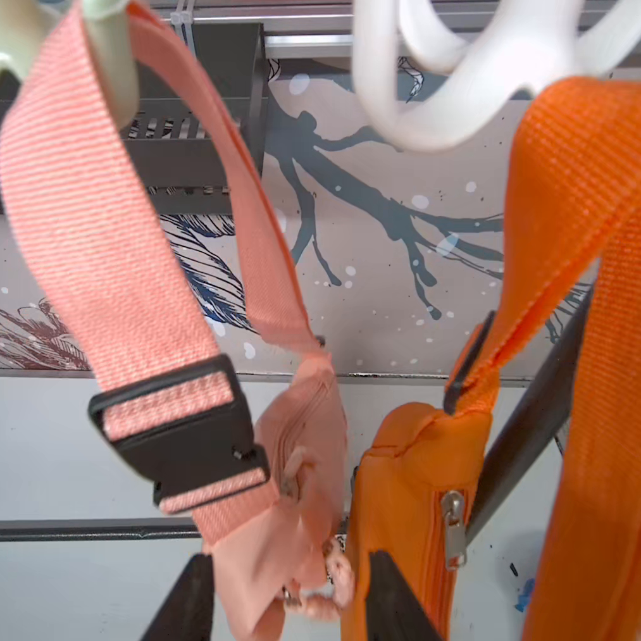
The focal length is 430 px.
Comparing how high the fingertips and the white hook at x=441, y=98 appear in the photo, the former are lower.
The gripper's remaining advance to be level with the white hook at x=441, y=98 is 0.029 metres.
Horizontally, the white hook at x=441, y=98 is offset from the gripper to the right.
